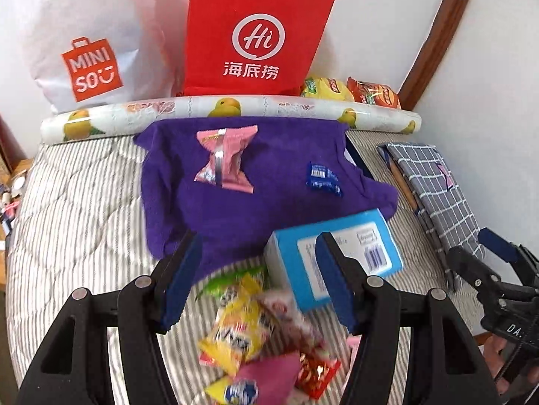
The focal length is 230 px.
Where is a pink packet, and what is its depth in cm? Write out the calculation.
Pixel: (226, 144)
Opposite edges: (223, 188), (227, 128)
Apparent size = √((227 − 223)² + (188 − 128)²) = 60 px
Real size ≈ 8.1 cm
Distance = focal length × real size / apparent size = 230 × 8.1 / 60 = 31.1 cm
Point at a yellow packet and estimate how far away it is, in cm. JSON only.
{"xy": [240, 331], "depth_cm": 15.5}
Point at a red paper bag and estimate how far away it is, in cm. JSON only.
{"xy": [255, 23], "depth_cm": 29.6}
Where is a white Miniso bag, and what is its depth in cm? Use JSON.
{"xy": [92, 38], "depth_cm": 21.1}
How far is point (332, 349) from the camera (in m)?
0.208
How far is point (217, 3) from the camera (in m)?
0.258
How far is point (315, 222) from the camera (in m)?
0.310
